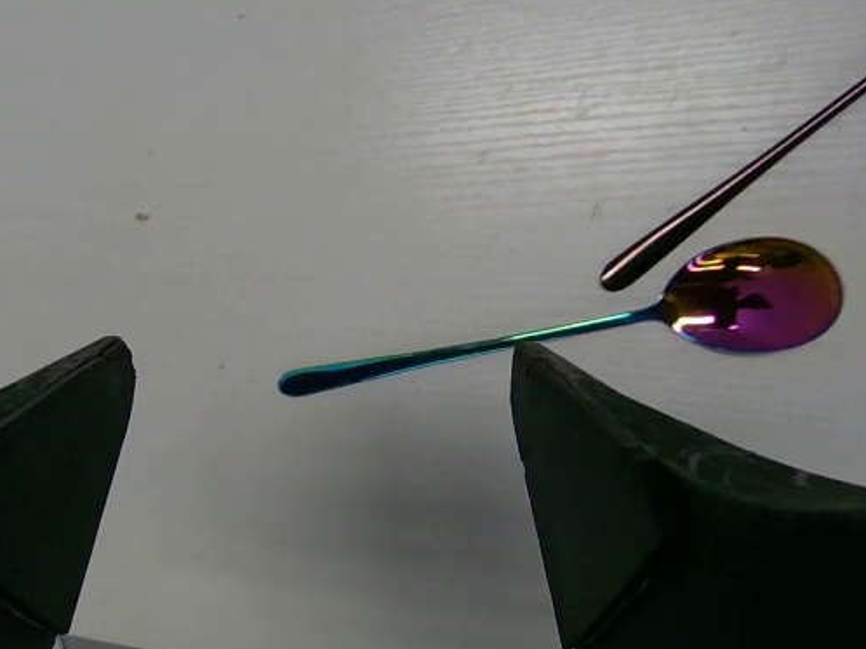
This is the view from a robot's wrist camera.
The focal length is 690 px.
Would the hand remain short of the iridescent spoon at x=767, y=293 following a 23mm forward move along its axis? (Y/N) Y.
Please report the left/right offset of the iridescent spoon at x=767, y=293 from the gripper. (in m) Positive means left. -0.143
